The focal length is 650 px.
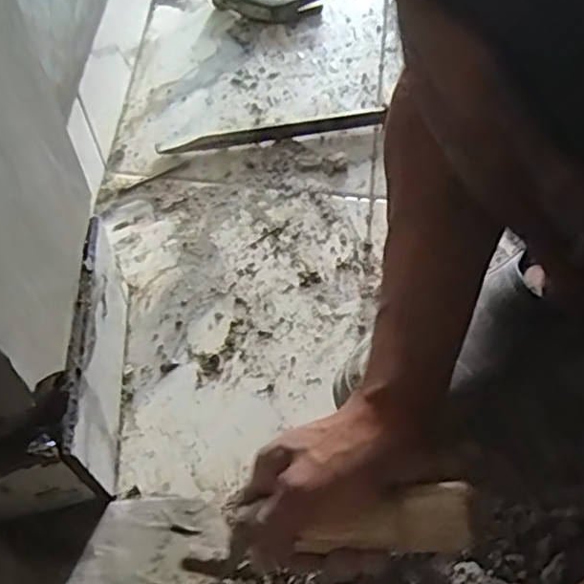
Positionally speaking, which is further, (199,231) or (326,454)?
(199,231)

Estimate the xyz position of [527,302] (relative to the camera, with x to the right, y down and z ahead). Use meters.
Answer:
(0.163, 0.007, 0.444)

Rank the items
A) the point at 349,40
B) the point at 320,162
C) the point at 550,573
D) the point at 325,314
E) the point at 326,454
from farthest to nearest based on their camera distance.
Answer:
the point at 349,40 > the point at 320,162 > the point at 325,314 > the point at 550,573 > the point at 326,454

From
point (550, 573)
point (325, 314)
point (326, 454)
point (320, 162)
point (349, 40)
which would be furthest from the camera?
point (349, 40)

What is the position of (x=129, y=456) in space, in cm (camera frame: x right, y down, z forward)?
(-11.7, 11.8, 46.9)

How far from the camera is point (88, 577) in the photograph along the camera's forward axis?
1.315ft

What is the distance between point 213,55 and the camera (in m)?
0.731

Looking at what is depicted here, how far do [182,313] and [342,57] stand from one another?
371mm

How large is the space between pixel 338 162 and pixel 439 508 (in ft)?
1.241

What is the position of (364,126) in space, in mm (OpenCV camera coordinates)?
(74, -168, 656)

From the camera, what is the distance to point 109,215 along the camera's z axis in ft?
1.957

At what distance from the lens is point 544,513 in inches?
16.75

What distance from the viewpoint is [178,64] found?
0.720 m

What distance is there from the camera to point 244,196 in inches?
24.07

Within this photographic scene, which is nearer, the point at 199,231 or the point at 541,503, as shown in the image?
the point at 541,503

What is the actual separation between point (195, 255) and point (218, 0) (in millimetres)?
362

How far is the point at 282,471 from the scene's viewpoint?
34.2cm

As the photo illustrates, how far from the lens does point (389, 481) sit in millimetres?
338

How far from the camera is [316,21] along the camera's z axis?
2.488 ft

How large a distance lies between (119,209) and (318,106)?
0.236 m

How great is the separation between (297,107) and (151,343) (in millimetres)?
307

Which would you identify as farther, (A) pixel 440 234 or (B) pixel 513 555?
(B) pixel 513 555

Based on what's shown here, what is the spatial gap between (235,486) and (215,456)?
2.6 cm
